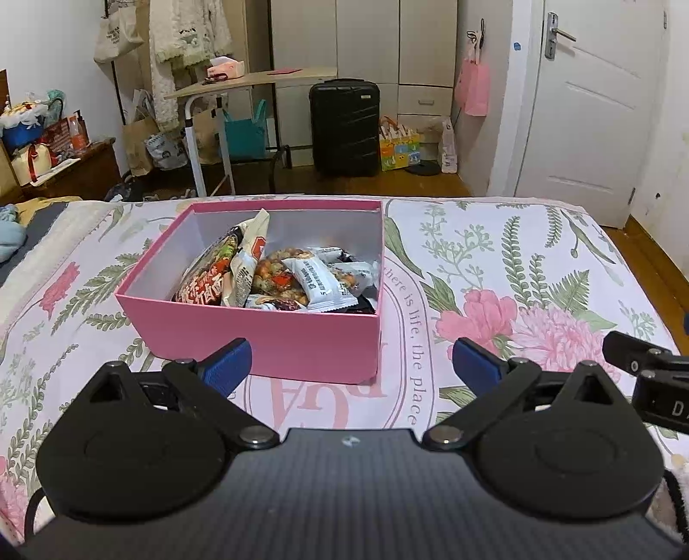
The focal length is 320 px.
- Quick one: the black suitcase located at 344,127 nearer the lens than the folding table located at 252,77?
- no
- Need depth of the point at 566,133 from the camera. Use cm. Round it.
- Roughly 115 cm.
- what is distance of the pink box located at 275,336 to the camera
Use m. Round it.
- I'd estimate 0.28 m.
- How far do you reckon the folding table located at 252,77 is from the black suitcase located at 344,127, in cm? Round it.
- Roughly 68 cm in a straight line.
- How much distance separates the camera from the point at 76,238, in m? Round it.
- I'd say 0.59 m.
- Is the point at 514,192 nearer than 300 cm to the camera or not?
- yes
